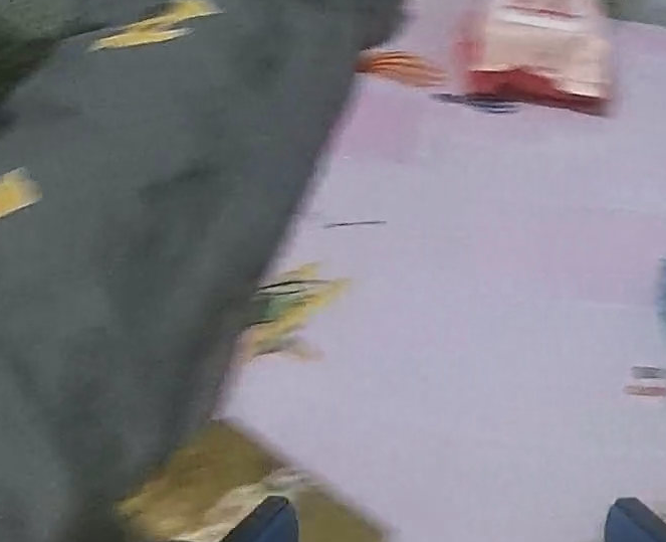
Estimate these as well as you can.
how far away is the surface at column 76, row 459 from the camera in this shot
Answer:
That's 9.7 inches.
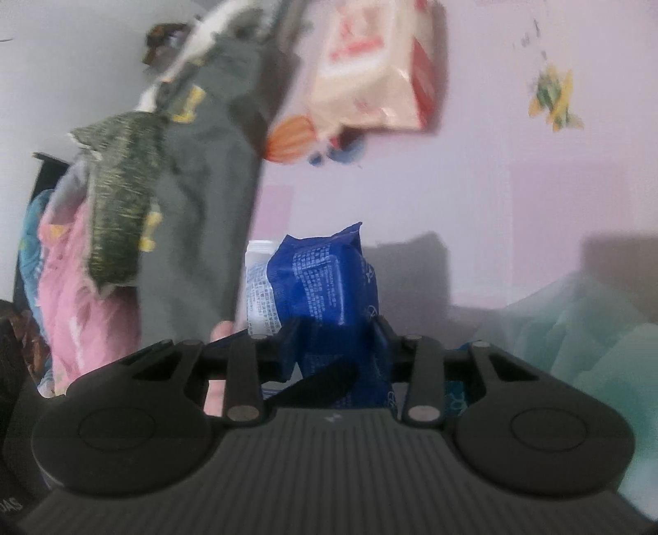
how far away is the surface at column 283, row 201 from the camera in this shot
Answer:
That's 12.3 inches.
